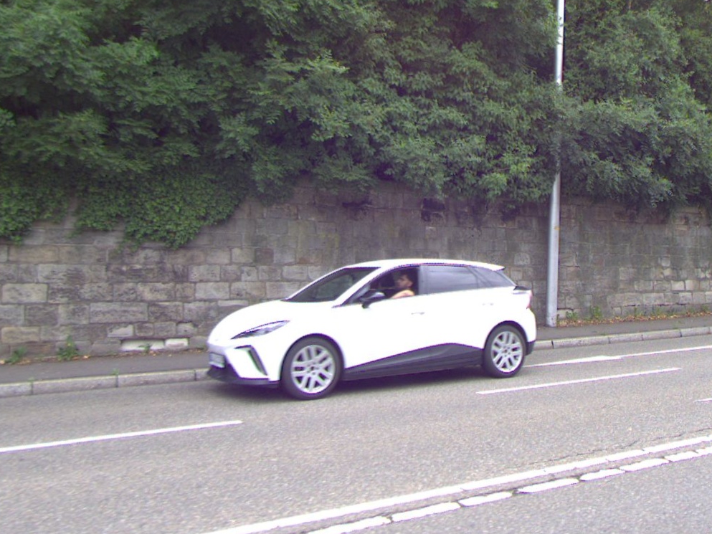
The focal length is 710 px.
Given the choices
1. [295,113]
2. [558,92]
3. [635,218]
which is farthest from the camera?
[635,218]

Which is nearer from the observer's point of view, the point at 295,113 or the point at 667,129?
the point at 295,113

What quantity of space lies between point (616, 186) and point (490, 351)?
7248mm

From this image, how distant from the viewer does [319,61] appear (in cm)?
1019

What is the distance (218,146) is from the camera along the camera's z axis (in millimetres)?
10860

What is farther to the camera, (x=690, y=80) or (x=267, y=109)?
(x=690, y=80)

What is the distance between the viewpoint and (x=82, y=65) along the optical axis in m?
9.37

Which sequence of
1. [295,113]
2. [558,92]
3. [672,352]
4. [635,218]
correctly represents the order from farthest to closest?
[635,218] > [558,92] > [295,113] > [672,352]

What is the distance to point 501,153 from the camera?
42.0 feet

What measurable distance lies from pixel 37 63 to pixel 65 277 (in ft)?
9.39

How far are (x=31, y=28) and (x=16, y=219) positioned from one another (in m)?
2.53

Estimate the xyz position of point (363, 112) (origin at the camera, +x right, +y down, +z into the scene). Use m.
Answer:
(0.13, -2.29, 10.84)

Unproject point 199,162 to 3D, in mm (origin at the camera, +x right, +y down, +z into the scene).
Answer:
(-2365, -1543, 10930)

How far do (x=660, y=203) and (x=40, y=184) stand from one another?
12.6 metres

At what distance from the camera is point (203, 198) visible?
36.3 ft

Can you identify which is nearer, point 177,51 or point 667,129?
point 177,51

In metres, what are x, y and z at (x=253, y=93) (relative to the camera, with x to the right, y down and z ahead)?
(-1.49, -2.45, 10.39)

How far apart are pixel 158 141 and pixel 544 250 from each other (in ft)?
24.8

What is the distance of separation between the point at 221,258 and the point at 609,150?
8453mm

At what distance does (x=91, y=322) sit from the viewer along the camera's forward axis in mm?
10376

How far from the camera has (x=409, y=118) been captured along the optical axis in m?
11.6

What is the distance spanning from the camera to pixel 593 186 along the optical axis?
14.3m

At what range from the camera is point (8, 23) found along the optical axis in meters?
9.05
